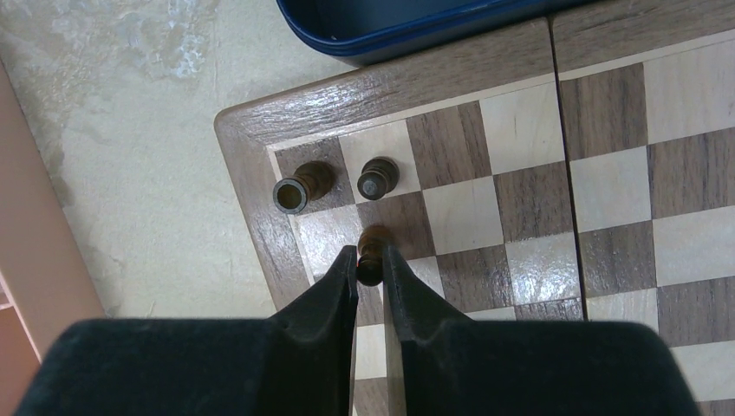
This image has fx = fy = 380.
### Report the point-to-point distance between the spot at pixel (341, 239) and the spot at pixel (174, 69). Measure in cm.
12.1

### How much distance lies between the spot at pixel (120, 310) and the spot at pixel (340, 298), point to point? Measure in cm.
21.7

### What depth would a depth sensor at the camera report for the spot at pixel (174, 69)? Measure in cm.
18.8

### Give me the range from the camera to the spot at pixel (388, 253). Measure in cm.
13.1

